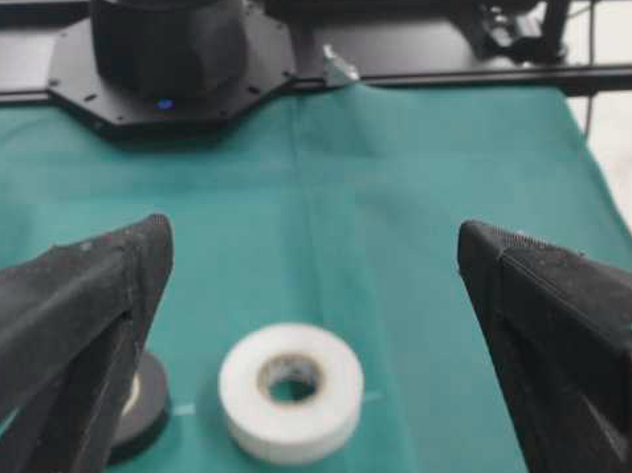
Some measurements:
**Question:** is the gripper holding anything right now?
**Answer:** no, the jaws are open and there's nothing between them in their grip.

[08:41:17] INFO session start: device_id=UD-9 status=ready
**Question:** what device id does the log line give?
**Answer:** the device id in the log is UD-9.

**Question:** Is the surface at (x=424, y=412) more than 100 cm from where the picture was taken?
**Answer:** Nope.

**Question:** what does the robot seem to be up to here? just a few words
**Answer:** probably reaching for a tape roll

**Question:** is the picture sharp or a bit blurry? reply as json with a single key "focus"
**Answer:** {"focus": "a bit blurry"}

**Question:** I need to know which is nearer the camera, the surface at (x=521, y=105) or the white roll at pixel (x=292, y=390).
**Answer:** The white roll at pixel (x=292, y=390).

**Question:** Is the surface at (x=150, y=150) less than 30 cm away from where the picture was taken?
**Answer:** Nope.

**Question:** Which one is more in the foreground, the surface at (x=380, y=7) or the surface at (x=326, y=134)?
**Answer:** The surface at (x=326, y=134).

